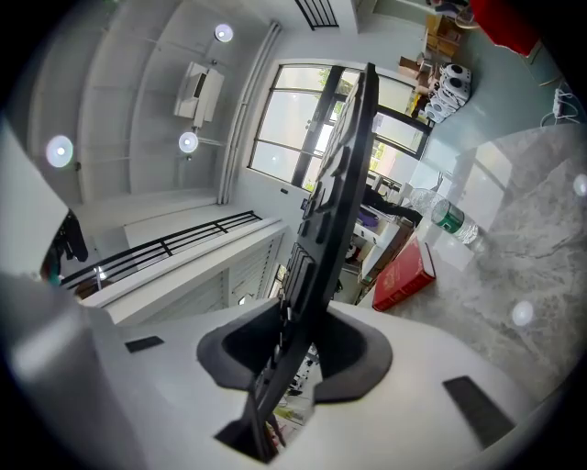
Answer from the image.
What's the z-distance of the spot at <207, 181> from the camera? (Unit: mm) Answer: 3123 millimetres, roughly.
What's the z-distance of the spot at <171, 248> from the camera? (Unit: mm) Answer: 2334 millimetres, roughly.
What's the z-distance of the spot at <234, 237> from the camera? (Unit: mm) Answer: 2859 millimetres, roughly.
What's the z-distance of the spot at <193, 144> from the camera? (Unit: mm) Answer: 1914 millimetres, roughly.
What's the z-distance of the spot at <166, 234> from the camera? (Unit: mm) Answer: 2275 millimetres, roughly.
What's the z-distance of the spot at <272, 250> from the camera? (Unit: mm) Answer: 4119 millimetres, roughly.
